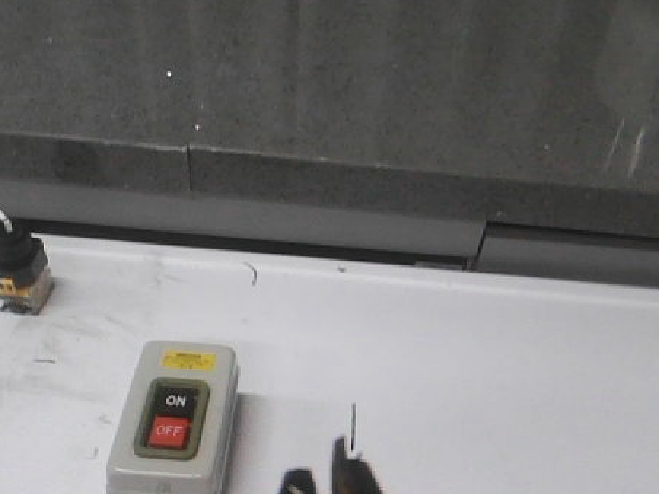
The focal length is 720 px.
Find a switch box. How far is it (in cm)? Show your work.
Pixel: (166, 465)
Edge pixels: (119, 427), (228, 442)
Span in the image = √((228 - 119)² + (442 - 427)²) = 110 px
Real span ≈ 5.8 cm
Distance from the camera = focal length · real span / span in the image = 720 · 5.8 / 110 = 38.0 cm
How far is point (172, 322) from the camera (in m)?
0.51
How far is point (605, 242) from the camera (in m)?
0.55
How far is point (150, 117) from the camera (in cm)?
52.4
